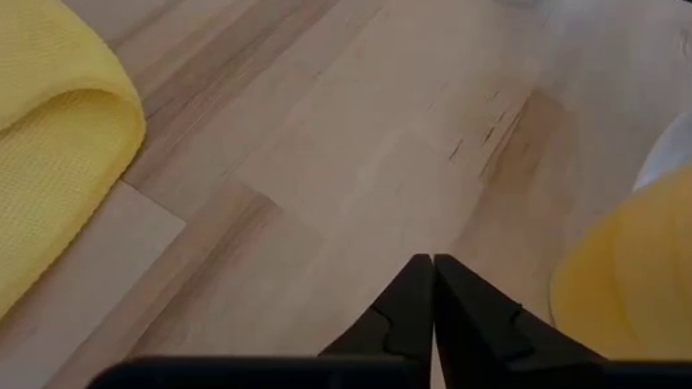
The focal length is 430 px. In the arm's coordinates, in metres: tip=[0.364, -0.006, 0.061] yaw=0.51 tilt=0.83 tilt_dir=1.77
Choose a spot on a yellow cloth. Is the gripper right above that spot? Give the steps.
Yellow cloth: at (36, 136)
Going straight down, the gripper lands at: (373, 321)
Gap right in the image ≈ -0.122 m
Gap up in the image ≈ 0.054 m
Image right, in the arm's axes = (cos(yaw), sin(yaw)) = (cos(0.51), sin(0.51)) = (0.873, 0.488)
Image up, in the arm's axes = (-sin(yaw), cos(yaw)) = (-0.488, 0.873)
Move = gap right × image right + gap up × image up = -0.122 × (0.873, 0.488) + 0.054 × (-0.488, 0.873) = (-0.133, -0.012) m
Target = tip + move = (0.364, -0.006) + (-0.133, -0.012) = (0.231, -0.018) m
Distance to move = √((-0.133)² + (-0.012)²) = 0.134 m
Lined up (within 0.02 m)? 0.134 ≥ 0.02, so no
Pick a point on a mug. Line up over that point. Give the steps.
Mug: at (671, 267)
Going straight down, the gripper lands at: (373, 321)
Gap right in the image ≈ 0.075 m
Gap up in the image ≈ 0.009 m
Image right, in the arm's axes = (cos(yaw), sin(yaw)) = (cos(0.51), sin(0.51)) = (0.873, 0.488)
Image up, in the arm's axes = (-sin(yaw), cos(yaw)) = (-0.488, 0.873)
Move = gap right × image right + gap up × image up = 0.075 × (0.873, 0.488) + 0.009 × (-0.488, 0.873) = (0.061, 0.044) m
Target = tip + move = (0.364, -0.006) + (0.061, 0.044) = (0.425, 0.038) m
Distance to move = √(0.061² + 0.044²) = 0.075 m
Lined up before the move (within 0.02 m)? 0.075 ≥ 0.02, so no
